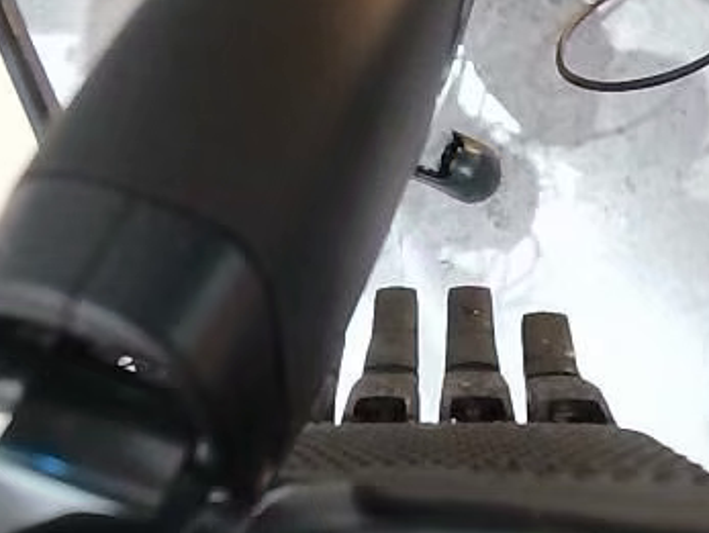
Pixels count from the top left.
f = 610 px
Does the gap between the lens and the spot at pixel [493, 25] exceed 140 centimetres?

no

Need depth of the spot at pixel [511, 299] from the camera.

57.0 centimetres

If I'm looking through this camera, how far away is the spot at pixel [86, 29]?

61.7 centimetres

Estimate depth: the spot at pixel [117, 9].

61.2 centimetres

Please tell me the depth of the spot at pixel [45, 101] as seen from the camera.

62.3 centimetres

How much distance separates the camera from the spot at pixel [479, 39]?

57.4 centimetres

